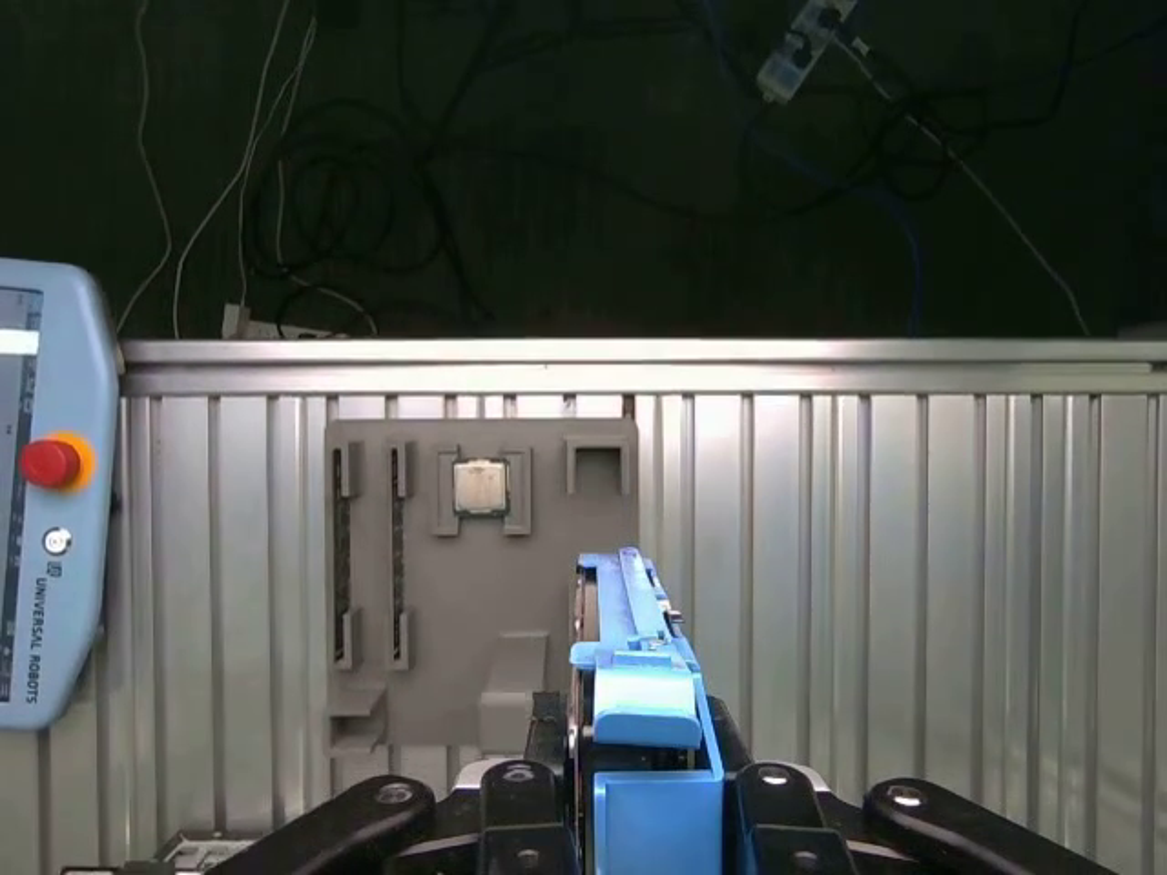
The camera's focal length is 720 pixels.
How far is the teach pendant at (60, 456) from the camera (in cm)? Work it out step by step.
True size ≈ 28.4 cm
Endpoints: (60, 265), (60, 713)
Size in the image = 713 - 265 = 448 px
Distance from the camera = focal length × true size / size in the image = 720 × 28.4 / 448 = 45.6 cm
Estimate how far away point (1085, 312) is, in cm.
135.0
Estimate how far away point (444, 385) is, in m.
0.484
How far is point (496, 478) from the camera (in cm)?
46.4
